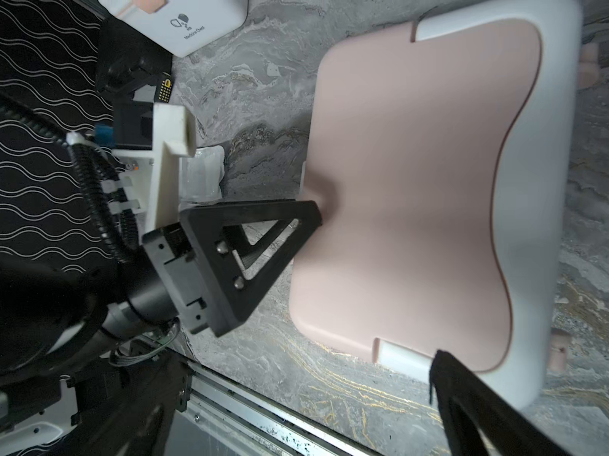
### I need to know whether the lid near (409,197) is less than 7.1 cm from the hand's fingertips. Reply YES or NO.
NO

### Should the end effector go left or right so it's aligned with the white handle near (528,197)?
Right

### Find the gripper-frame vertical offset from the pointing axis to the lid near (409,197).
2.4 cm up

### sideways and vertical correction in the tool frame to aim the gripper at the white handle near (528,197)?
12.4 cm to the right / 3.5 cm up

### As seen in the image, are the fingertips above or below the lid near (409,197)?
Below

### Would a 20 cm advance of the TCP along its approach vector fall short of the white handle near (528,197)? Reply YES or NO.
NO

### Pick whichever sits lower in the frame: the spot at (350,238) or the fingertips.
The fingertips

